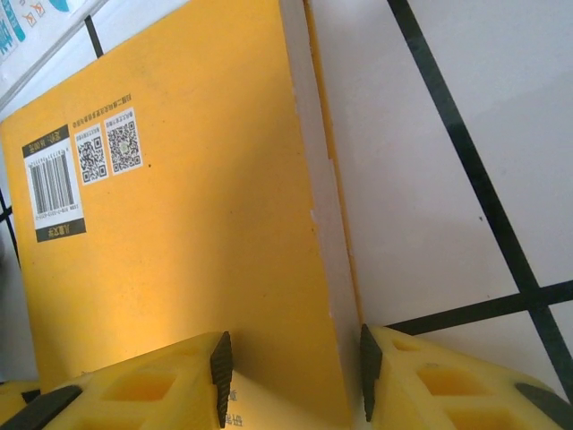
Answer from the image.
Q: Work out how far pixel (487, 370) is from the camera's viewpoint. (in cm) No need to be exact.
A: 7 cm or so.
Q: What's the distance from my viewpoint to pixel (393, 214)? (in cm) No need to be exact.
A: It's roughly 9 cm from the lens.
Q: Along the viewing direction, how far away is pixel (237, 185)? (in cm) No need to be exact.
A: Close to 9 cm.
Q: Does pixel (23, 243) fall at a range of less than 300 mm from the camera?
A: yes
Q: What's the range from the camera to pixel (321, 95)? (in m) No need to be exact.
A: I'd estimate 0.10 m.
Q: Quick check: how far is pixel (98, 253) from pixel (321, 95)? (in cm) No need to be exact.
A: About 9 cm.
